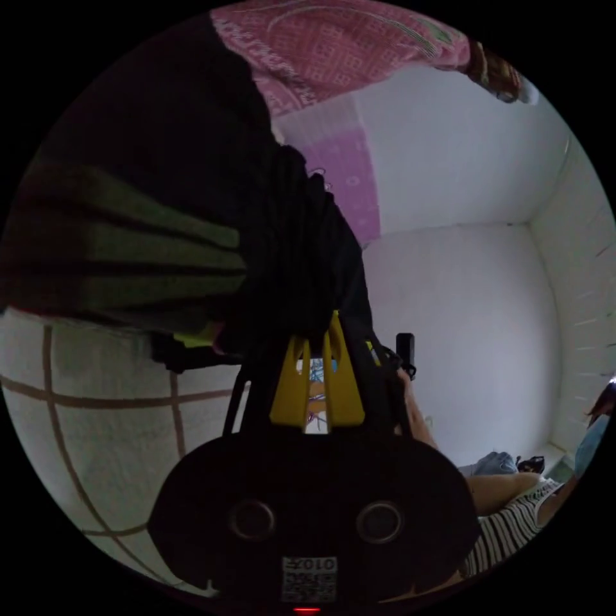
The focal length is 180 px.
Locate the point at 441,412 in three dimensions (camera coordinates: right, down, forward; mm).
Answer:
(1279, 967, 1315)

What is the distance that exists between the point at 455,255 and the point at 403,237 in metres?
0.612

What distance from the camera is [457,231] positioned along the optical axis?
58.21 inches

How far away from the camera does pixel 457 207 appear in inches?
48.31

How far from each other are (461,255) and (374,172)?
1.299 m

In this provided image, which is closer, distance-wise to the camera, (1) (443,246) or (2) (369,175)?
(2) (369,175)

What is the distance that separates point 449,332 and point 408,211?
121.8 centimetres

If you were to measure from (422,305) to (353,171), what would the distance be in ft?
4.408

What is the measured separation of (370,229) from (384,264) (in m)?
0.407

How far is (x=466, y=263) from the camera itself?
1.416 meters

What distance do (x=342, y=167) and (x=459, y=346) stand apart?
1799 millimetres

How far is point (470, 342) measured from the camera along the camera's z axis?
1.311 meters

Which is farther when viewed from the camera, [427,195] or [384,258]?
[384,258]

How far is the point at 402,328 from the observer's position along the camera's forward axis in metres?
1.618

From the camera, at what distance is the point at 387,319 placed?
1692mm

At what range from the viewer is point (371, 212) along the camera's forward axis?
4.416 feet

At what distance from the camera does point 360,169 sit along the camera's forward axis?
923 millimetres

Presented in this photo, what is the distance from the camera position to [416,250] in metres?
1.655

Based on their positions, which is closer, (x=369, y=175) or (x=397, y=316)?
(x=369, y=175)

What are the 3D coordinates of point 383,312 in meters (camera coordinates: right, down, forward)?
(0.734, -0.016, 1.717)

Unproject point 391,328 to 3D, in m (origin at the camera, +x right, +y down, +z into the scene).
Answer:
(0.804, 0.148, 1.664)
